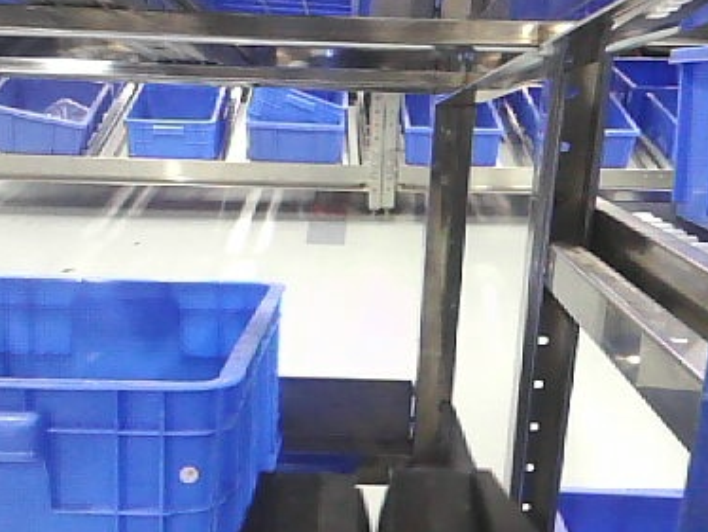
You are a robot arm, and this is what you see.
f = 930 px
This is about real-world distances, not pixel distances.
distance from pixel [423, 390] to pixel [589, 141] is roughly 29.6cm
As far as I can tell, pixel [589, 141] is 81.0cm from the camera.
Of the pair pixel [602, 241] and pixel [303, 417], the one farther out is pixel [303, 417].
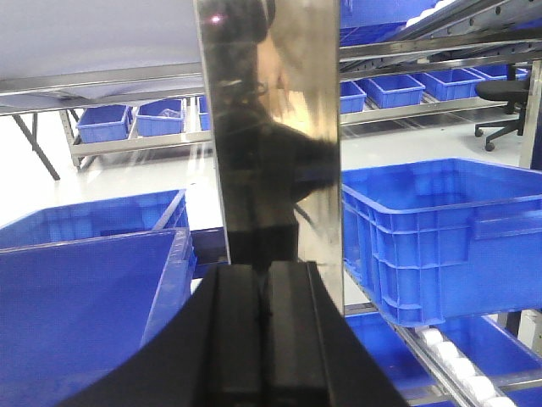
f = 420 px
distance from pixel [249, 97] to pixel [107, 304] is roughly 37.5cm
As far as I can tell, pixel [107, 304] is 47.7cm from the camera.
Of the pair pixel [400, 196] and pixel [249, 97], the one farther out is pixel [400, 196].
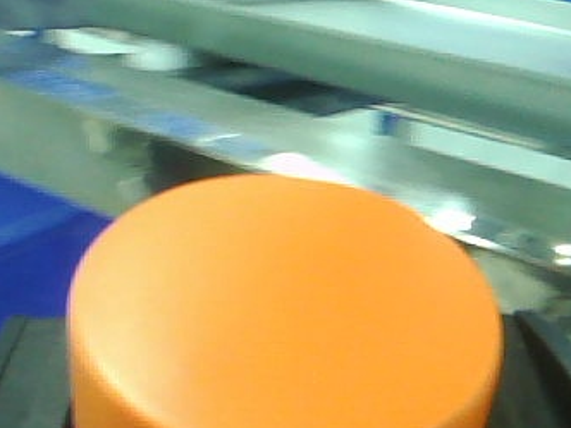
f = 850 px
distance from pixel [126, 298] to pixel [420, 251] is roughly 3.3cm
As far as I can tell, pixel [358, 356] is 8.0cm from the camera.
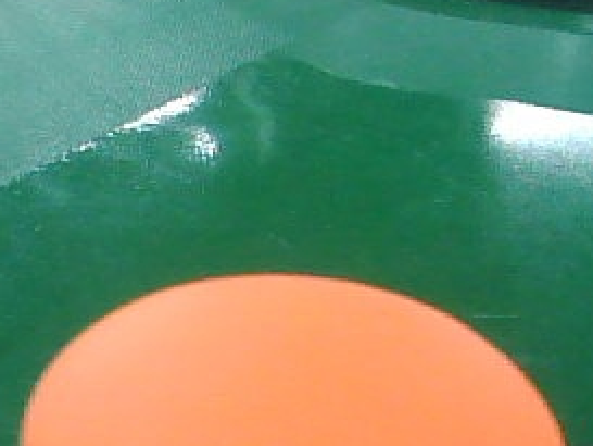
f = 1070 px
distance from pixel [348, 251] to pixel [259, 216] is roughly 2.4cm
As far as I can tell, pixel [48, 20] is 34.8cm from the camera.
